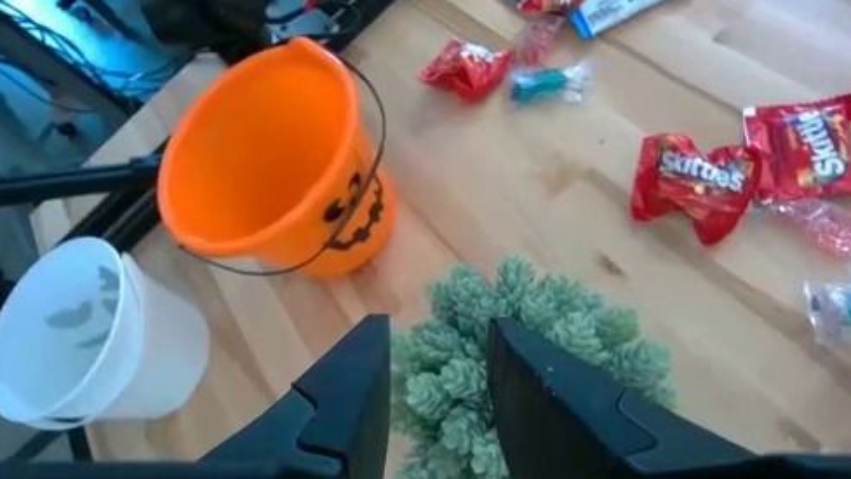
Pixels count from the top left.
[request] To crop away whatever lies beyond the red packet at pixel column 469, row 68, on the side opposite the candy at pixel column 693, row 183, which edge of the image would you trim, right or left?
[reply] left
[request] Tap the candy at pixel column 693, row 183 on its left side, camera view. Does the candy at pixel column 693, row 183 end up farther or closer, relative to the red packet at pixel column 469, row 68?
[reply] farther
